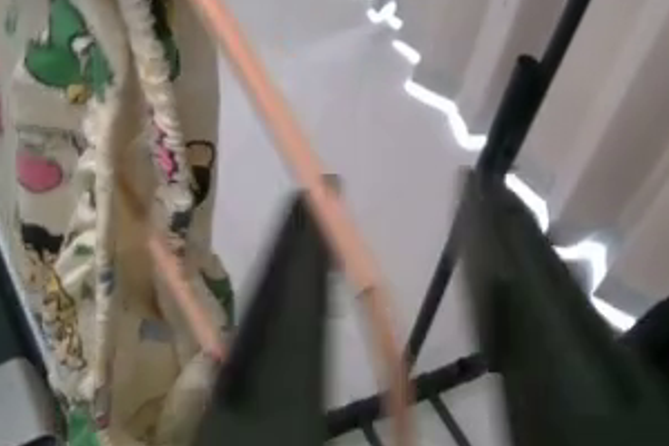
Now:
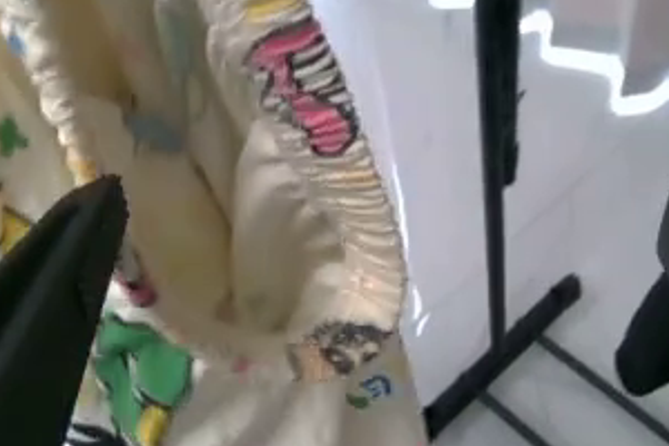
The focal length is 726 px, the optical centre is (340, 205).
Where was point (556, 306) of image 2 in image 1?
[457, 376]
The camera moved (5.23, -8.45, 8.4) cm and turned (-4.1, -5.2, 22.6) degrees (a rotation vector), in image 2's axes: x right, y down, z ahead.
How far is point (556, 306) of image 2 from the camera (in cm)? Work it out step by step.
Match in image 1: (457, 376)
Lens distortion: small
Corrected for the turn = (457, 376) rotated by (4.1, 5.2, -22.6) degrees = (570, 255)
Disparity in y = 255 - 306 = -51 px
Pixels from centre = 255 - 205 = 50 px
Depth = (focal length * move down - pixels from centre * move ahead) / disparity = (726 * (-8.45) - 50 * 8.4) / (-51) = (-6134.7 - 420) / (-51) = -6554.7 / (-51) = 128.5 cm
